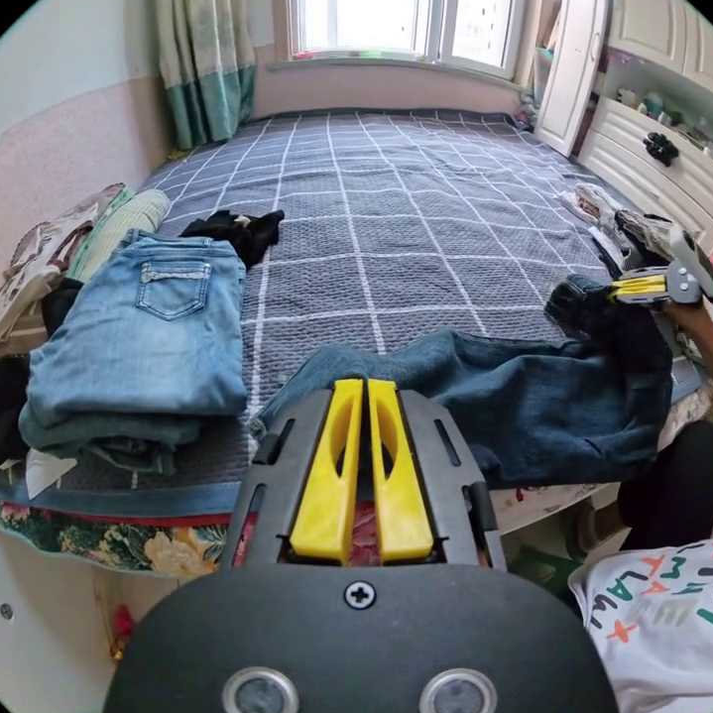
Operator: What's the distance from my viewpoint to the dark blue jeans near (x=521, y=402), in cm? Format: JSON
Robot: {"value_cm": 39.7}
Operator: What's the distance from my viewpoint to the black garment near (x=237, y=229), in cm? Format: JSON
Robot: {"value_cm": 65.5}
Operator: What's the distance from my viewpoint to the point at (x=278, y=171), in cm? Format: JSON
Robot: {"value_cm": 99.1}
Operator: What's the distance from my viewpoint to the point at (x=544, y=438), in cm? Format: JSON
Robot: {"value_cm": 36.7}
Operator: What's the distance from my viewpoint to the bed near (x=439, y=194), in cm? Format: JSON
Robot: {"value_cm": 87.7}
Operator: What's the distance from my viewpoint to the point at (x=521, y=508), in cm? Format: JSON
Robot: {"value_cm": 34.7}
